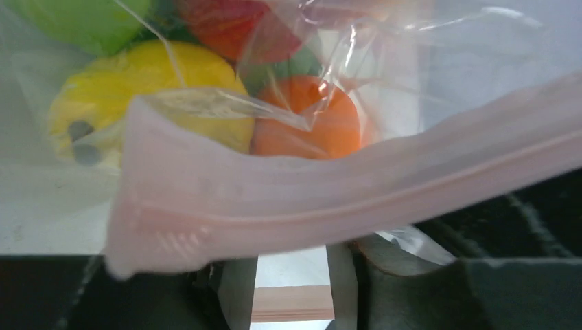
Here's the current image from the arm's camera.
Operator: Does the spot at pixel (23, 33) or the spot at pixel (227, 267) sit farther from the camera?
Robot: the spot at pixel (23, 33)
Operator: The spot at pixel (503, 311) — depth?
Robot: approximately 2.9 cm
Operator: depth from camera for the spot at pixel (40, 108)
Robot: approximately 13.0 cm
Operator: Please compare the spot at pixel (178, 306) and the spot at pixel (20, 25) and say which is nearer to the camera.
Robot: the spot at pixel (178, 306)
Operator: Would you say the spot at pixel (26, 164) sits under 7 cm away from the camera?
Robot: no
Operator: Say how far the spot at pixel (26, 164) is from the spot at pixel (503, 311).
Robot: approximately 17.0 cm
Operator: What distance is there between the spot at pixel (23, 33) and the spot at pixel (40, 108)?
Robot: approximately 3.1 cm
